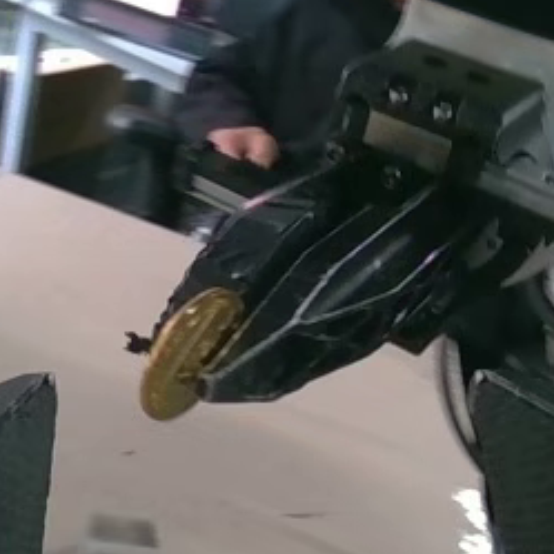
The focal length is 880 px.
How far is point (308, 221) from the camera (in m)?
0.18
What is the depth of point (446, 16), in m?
0.19
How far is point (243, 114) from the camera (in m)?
1.10
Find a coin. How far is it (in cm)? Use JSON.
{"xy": [190, 354], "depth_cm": 14.6}
